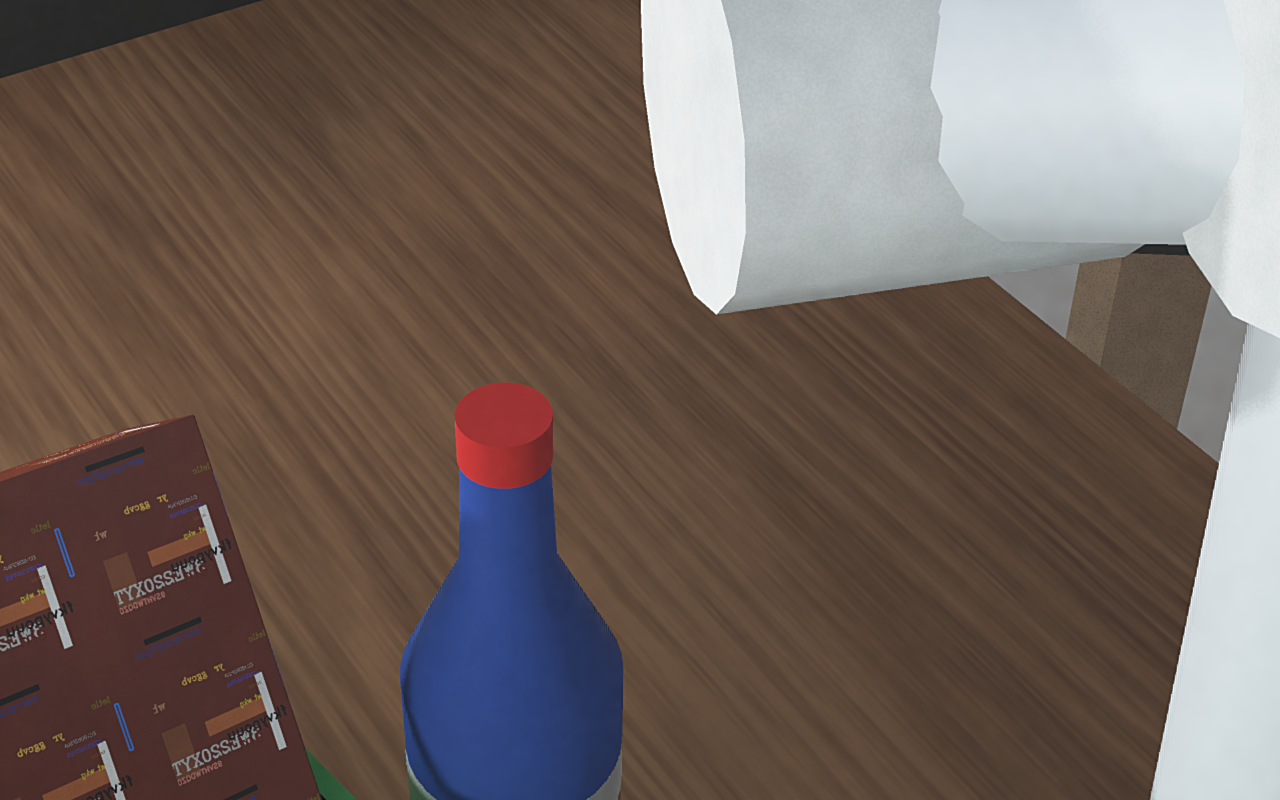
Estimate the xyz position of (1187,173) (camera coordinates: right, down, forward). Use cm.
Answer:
(12.8, -5.3, 51.1)

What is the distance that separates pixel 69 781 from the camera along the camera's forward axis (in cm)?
64.5

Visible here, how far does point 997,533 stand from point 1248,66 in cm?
58.8

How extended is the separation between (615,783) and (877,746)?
22.7 centimetres

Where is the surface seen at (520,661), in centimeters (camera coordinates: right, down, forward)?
(-3.9, 8.4, 70.3)

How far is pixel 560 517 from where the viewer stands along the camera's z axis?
3.486 ft

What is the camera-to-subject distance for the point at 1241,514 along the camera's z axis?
0.565 metres

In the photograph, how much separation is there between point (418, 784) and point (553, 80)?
0.690 m

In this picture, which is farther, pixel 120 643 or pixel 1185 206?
pixel 120 643

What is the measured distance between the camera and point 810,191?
0.544 m

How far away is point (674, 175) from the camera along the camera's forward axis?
61.5 centimetres

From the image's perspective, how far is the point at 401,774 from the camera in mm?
941

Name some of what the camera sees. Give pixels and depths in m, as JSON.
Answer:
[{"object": "bottle", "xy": [510, 633], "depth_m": 0.699}]

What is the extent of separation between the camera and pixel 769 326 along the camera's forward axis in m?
1.176

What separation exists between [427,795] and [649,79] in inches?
10.54

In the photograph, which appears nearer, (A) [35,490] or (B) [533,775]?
(A) [35,490]

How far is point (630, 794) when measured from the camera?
93.5cm

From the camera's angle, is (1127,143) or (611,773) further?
(611,773)
